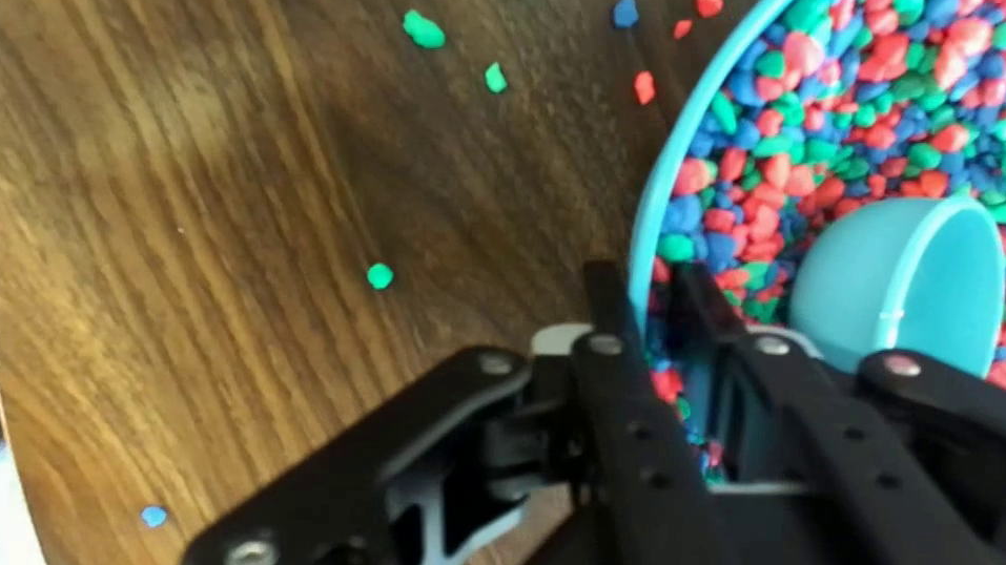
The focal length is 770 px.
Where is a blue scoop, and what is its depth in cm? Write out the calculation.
Pixel: (861, 271)
Edges: (796, 279), (1002, 287)
Size in the image = √((1002 - 796)² + (287 - 279)²) = 206 px
Actual size ≈ 5.3 cm
Distance = focal length · actual size / size in the image = 770 · 5.3 / 206 = 19.8 cm
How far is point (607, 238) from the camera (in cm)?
21.8
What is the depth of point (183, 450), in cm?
19.8
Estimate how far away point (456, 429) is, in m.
0.105
